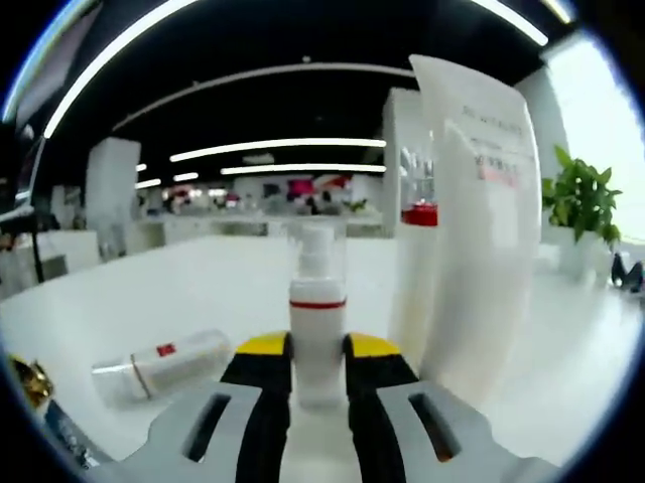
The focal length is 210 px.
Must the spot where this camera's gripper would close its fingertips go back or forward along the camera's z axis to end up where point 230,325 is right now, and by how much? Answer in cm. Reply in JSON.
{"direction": "forward", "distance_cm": 8.1}

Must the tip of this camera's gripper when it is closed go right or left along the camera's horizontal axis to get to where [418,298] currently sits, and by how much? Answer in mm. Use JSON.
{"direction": "right", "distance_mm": 42}

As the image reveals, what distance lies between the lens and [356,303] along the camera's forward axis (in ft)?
0.92

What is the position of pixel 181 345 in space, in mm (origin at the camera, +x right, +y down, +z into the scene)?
(-103, 78, 121)

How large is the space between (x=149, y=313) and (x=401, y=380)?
0.29m

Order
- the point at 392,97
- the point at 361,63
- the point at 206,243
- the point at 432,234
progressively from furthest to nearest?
the point at 392,97 > the point at 361,63 > the point at 206,243 > the point at 432,234

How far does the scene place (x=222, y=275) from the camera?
0.38m

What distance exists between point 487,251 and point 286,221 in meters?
2.30

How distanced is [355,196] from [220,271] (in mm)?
4768

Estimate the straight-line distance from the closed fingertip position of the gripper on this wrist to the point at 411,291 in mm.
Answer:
51

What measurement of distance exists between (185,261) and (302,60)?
2565mm

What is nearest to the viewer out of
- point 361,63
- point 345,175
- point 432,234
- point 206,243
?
point 432,234

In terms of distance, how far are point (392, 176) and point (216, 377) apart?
9.046 ft

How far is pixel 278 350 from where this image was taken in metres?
0.08

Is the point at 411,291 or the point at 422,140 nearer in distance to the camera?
the point at 411,291

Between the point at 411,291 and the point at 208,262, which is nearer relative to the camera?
the point at 411,291

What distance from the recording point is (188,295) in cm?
27.6

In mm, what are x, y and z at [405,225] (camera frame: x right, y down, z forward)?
(47, -8, 112)

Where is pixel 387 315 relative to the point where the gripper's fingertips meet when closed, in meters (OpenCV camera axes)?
(0.071, 0.037, 0.114)

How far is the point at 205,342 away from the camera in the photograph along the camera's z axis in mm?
132

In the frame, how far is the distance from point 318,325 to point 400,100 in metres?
2.99

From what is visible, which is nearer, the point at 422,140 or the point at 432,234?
the point at 432,234

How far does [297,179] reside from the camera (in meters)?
4.89

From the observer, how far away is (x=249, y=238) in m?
0.86

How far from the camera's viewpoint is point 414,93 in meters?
2.15

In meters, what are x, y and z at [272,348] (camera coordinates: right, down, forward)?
(-0.021, 0.048, 0.084)

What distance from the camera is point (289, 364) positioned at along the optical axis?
0.08 metres
